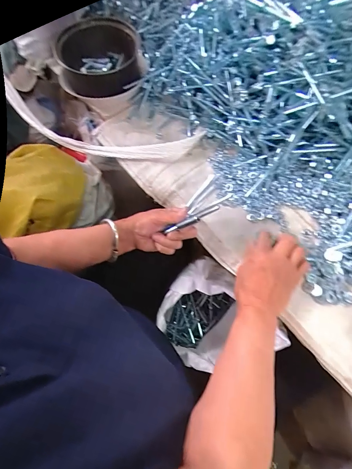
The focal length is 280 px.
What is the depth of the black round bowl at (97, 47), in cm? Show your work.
Opposite edges: (56, 57), (140, 57)
True size ~ 17.8 cm
Size in the image = 140 - 56 = 84 px
Depth = focal length * true size / size in the image = 280 * 17.8 / 84 = 59.3 cm
